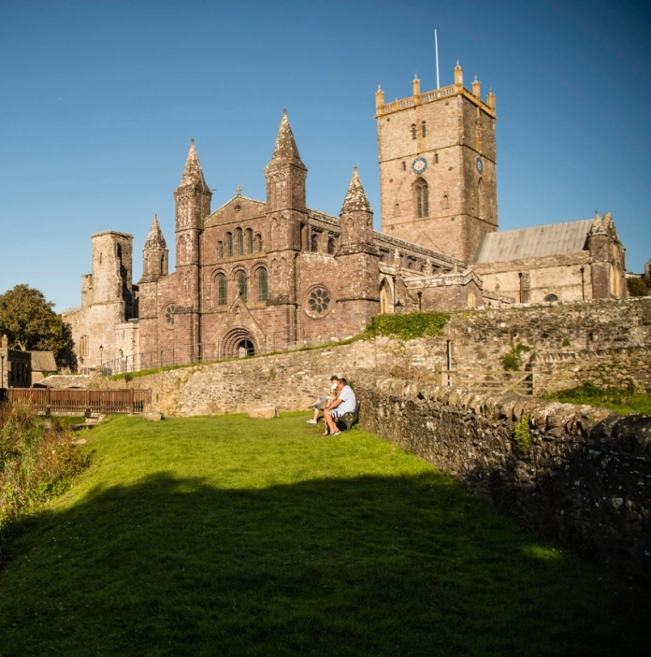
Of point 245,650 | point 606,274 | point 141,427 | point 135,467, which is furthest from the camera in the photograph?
point 606,274

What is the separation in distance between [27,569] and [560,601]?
7248 mm

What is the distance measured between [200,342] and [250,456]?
92.6 ft

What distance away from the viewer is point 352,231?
116 ft

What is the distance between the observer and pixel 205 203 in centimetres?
4312

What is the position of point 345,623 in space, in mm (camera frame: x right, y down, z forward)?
(183, 2690, 6348)

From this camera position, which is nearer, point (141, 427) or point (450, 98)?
point (141, 427)

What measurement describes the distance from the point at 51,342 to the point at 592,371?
180 ft

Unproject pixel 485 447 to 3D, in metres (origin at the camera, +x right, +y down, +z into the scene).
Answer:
(2.32, 1.72, 10.08)

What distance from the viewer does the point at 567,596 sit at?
6.56 m

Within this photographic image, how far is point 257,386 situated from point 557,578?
22.5 m

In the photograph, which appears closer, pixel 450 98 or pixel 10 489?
pixel 10 489

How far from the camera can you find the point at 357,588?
707 centimetres

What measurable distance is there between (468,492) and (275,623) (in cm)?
487

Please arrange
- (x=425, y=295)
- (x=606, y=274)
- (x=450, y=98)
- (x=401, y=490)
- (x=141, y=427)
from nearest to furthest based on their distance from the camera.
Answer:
(x=401, y=490) → (x=141, y=427) → (x=425, y=295) → (x=606, y=274) → (x=450, y=98)

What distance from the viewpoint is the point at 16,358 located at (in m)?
50.8

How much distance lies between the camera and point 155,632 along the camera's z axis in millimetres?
6605

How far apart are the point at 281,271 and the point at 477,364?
1458cm

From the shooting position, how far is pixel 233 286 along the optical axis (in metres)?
41.2

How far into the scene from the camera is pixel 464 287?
4012cm

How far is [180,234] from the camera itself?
1688 inches

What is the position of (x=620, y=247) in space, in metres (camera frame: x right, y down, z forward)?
(24.61, -6.79, 58.16)

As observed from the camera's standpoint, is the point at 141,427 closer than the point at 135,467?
No
